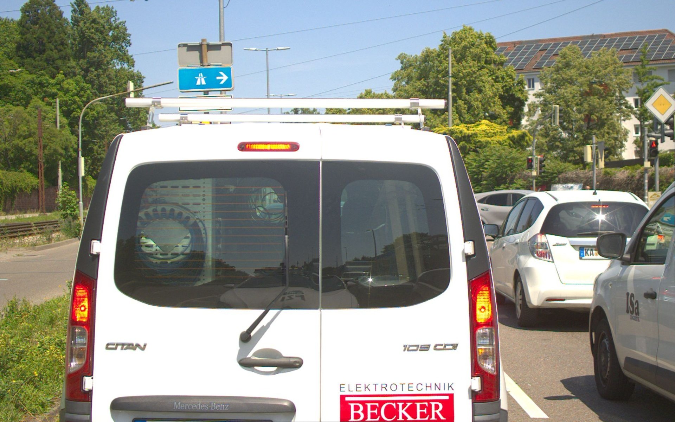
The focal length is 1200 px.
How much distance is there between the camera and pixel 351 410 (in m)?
4.38

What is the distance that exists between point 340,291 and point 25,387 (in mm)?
3608

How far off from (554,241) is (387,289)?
8034 mm

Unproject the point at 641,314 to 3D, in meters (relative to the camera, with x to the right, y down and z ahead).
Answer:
(2.01, 0.70, 7.93)

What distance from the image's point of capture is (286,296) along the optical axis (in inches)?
173

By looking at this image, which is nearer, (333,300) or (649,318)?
(333,300)

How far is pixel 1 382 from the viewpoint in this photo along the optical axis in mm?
7431

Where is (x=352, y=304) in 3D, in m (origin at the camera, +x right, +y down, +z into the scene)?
(0.06, 0.35, 4.39)

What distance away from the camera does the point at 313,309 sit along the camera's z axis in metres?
4.40

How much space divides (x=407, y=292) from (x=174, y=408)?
1000 mm

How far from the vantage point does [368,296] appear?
439 cm

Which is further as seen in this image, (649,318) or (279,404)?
(649,318)

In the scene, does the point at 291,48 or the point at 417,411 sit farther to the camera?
the point at 291,48

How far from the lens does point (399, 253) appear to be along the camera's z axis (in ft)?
16.1

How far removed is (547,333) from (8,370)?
20.7ft

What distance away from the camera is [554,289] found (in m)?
12.8

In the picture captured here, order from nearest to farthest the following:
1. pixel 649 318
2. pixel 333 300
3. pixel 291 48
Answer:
1. pixel 333 300
2. pixel 649 318
3. pixel 291 48

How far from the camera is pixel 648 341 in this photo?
25.5 ft

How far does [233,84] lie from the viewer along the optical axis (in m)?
26.2

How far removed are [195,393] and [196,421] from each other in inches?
3.9

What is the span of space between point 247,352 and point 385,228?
1.15 metres

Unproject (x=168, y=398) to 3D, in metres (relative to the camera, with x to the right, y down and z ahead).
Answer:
(-0.61, 0.69, 4.39)

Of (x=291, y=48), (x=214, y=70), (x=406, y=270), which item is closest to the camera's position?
(x=406, y=270)
